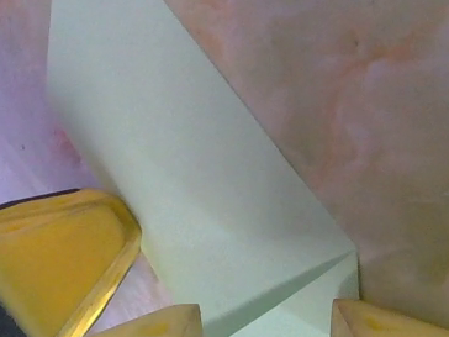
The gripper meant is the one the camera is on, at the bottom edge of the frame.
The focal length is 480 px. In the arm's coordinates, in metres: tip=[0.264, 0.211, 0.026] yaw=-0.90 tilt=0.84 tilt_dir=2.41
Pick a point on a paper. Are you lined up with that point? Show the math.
Paper: at (168, 173)
Spot straight below the gripper: (314, 285)
Offset right in the image ~ -0.052 m
Offset up in the image ~ 0.002 m
Image right, in the arm's axes = (cos(yaw), sin(yaw)) = (cos(-0.90), sin(-0.90)) = (0.622, -0.783)
Image up, in the arm's axes = (-sin(yaw), cos(yaw)) = (0.783, 0.622)
Move = offset right * image right + offset up * image up = -0.052 * (0.622, -0.783) + 0.002 * (0.783, 0.622) = (-0.031, 0.042) m
New position = tip + move = (0.264, 0.211) + (-0.031, 0.042) = (0.233, 0.253) m
Distance to move = sqrt((-0.031)**2 + 0.042**2) = 0.052 m
Lined up (within 0.02 m)? 0.052 >= 0.02, so no
